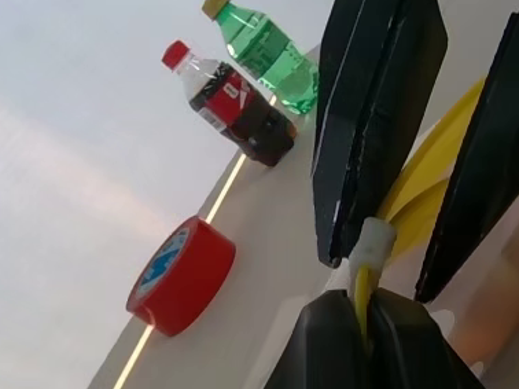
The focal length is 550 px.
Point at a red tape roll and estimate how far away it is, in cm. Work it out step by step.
Location: (186, 271)
Edge pixels: (149, 324), (216, 231)
Span in the image = √((216 - 149)² + (324 - 231)²) = 115 px
Actual span ≈ 10.3 cm
Depth = focal length · actual span / span in the image = 550 · 10.3 / 115 = 49.3 cm
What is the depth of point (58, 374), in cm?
80.5
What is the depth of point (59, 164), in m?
0.819
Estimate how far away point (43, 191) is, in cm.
80.7
